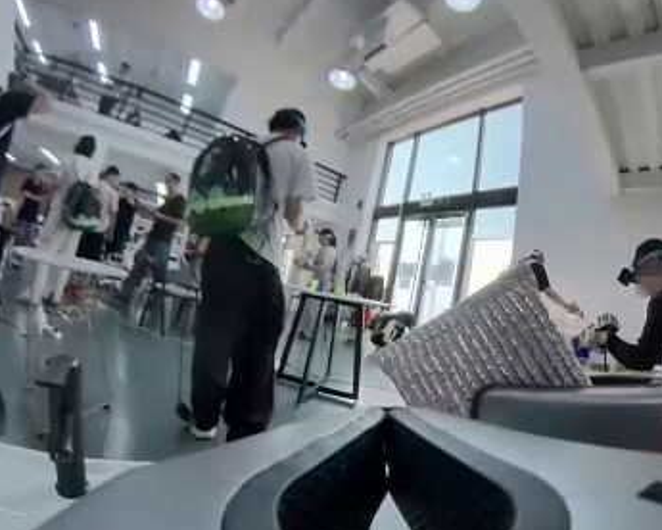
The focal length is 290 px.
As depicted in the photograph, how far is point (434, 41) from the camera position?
12.500 feet

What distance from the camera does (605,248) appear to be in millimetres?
2202

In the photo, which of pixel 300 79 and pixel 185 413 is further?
pixel 300 79

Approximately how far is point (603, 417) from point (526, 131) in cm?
442.8

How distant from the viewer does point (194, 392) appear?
47.48 inches

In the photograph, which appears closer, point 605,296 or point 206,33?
point 605,296

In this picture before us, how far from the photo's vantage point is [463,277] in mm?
3913

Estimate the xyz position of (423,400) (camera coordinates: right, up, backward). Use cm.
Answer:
(4.6, -7.2, -13.9)

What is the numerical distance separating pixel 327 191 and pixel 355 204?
819mm

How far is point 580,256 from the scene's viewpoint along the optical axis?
7.914 ft

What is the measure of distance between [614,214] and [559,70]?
200.4 cm

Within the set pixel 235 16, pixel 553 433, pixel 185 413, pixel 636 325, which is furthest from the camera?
pixel 235 16

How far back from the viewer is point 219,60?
195.26 inches

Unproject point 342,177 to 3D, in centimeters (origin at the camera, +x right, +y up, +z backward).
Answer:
(23.3, 203.0, -658.3)

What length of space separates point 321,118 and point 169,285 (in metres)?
5.100

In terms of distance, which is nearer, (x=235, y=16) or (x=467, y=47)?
(x=467, y=47)

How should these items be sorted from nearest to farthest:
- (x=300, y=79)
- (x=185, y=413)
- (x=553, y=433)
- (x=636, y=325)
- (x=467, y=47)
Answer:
1. (x=553, y=433)
2. (x=185, y=413)
3. (x=636, y=325)
4. (x=467, y=47)
5. (x=300, y=79)

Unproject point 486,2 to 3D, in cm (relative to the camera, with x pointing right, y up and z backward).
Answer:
(208.2, 387.3, -291.7)

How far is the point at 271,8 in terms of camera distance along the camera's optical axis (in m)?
4.413

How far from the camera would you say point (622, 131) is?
1640 mm

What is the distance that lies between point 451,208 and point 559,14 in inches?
135.39

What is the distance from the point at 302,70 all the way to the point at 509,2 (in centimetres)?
584.0

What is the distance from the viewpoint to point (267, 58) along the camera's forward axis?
5283 mm
